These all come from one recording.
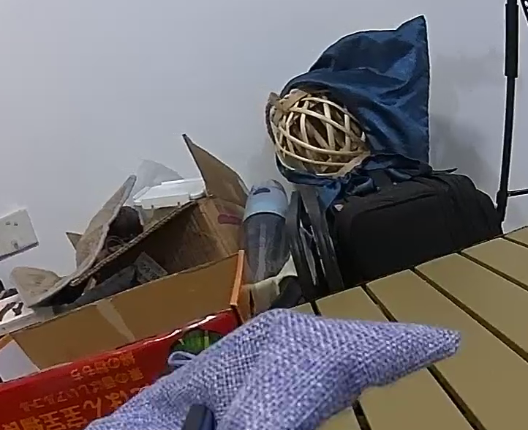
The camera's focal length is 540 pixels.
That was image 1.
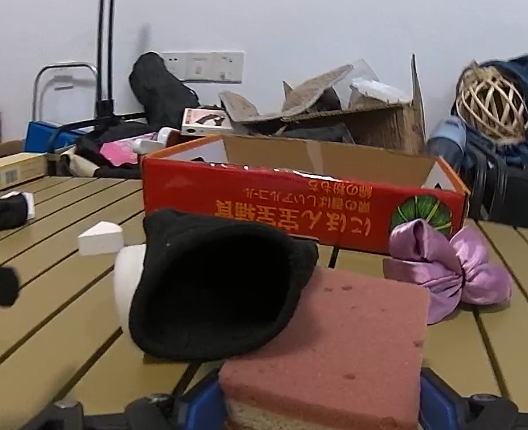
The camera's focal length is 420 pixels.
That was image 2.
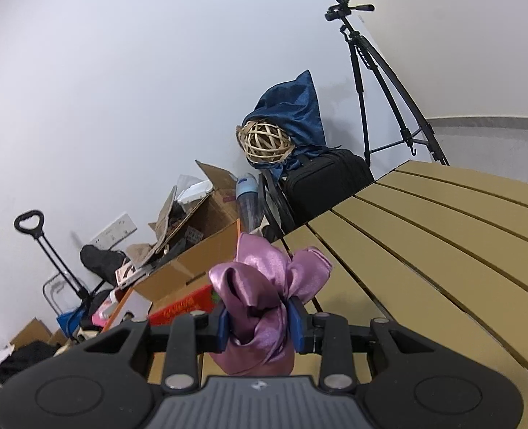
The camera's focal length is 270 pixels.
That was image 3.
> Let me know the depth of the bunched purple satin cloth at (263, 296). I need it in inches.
4.8
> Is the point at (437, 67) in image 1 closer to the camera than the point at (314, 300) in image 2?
no
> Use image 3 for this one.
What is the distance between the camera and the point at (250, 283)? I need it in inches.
4.9
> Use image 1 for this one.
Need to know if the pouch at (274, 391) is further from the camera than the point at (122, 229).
no
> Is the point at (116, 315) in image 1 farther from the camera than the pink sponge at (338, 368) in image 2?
yes
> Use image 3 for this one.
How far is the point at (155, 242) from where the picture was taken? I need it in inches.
46.0
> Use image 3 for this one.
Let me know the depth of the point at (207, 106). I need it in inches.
41.8
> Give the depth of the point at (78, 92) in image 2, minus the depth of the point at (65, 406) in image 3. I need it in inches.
50.6
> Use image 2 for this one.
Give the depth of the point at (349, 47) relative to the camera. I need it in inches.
42.9
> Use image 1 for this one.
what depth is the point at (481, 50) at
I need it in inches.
47.2
